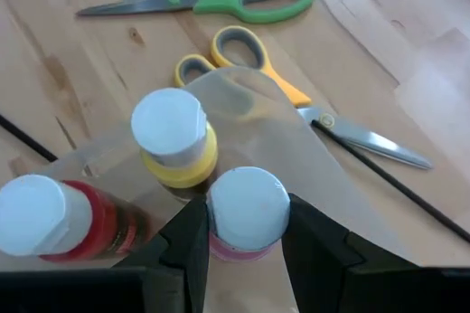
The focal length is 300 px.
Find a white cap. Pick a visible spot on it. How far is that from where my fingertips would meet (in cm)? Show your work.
Where the fingertips would meet: pixel (251, 210), depth ≈ 10.9 cm
White cap: pixel (40, 211), depth ≈ 9.8 cm
Ahead = object depth - fingertip depth = 9.8 - 10.9 = -1.1 cm
Right of the fingertips ≈ -7.2 cm
Down from the fingertips ≈ -0.1 cm
Straight-line distance = √(ahead² + right² + down²) = √((-1.1)² + (-7.2)² + (-0.1)²) = 7.3 cm
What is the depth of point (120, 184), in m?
0.198
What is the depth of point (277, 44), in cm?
23.6
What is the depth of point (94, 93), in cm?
22.4
